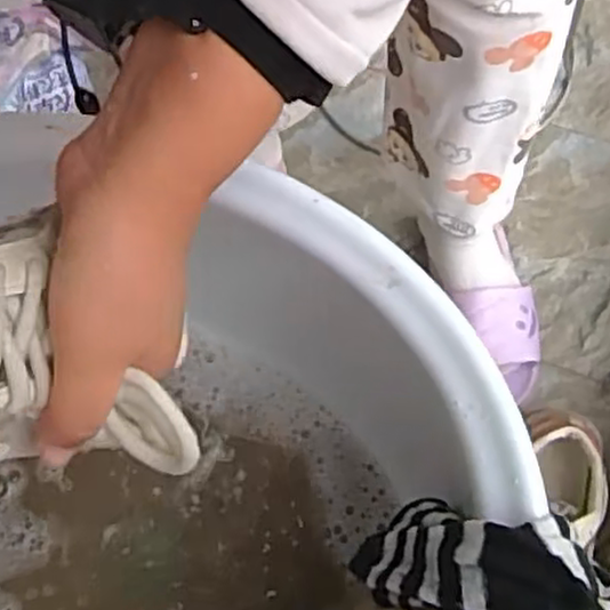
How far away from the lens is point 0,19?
37.41 inches

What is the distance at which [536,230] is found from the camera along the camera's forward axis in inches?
37.05

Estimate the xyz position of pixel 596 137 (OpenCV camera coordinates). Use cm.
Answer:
(35.1, -20.2, 98.2)

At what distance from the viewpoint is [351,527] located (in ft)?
1.861

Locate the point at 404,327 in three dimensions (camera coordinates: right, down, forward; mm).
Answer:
(50, 11, 414)

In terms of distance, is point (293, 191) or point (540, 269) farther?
point (540, 269)

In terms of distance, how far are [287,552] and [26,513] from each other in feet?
0.610

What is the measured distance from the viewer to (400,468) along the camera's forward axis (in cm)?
57.6

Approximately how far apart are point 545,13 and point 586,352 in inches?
16.15

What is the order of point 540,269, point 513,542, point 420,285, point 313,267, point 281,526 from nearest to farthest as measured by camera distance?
1. point 513,542
2. point 420,285
3. point 281,526
4. point 313,267
5. point 540,269

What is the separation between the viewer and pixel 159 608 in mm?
555

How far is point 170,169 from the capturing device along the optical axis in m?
0.279

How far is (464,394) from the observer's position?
0.392 m

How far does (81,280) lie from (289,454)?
0.332 m

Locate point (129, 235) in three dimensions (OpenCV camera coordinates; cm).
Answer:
(-6.0, -2.4, 28.4)

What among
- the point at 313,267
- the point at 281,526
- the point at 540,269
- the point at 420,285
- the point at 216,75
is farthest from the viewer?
the point at 540,269

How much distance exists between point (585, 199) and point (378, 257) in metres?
0.607

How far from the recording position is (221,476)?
590 mm

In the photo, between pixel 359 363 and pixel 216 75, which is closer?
pixel 216 75

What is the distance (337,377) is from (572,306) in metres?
0.398

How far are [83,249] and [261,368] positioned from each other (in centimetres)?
34.0

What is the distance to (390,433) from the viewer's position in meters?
0.587

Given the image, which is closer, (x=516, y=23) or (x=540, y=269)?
(x=516, y=23)
